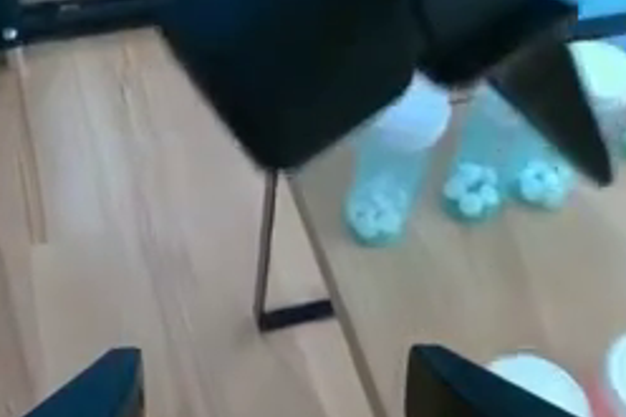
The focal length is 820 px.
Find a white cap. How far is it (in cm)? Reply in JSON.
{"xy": [538, 367], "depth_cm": 20.0}
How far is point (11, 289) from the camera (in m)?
0.453
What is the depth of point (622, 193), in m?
0.309
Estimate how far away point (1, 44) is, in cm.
54.1
